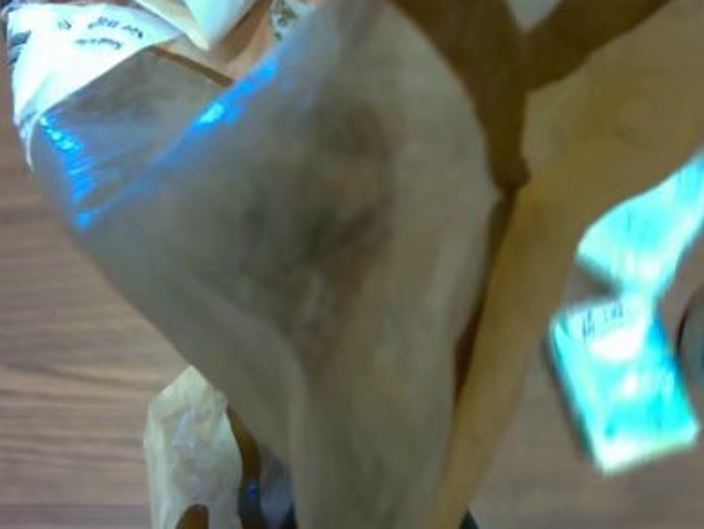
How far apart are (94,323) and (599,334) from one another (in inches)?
9.92

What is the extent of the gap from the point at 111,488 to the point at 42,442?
0.141ft

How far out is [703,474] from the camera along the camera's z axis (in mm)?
293

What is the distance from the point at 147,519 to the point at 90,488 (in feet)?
0.110

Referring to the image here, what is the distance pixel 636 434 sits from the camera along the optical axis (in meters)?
0.269

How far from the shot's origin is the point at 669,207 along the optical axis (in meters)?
0.254

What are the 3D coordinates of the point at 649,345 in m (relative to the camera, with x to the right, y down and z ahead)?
(0.141, 0.038, 0.267)

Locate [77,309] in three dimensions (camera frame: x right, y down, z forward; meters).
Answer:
(-0.139, 0.023, 0.308)

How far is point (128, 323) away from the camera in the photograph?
30.7 centimetres

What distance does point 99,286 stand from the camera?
0.307 meters

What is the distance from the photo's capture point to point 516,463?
0.299m

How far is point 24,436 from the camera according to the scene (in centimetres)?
31.3

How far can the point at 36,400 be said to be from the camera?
0.311 m

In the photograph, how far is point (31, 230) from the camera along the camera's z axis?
1.009 ft

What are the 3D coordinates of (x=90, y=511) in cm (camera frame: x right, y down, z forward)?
(-13.4, 12.7, 31.3)

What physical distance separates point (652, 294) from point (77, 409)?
0.292 meters

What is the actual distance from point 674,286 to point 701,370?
0.045 meters
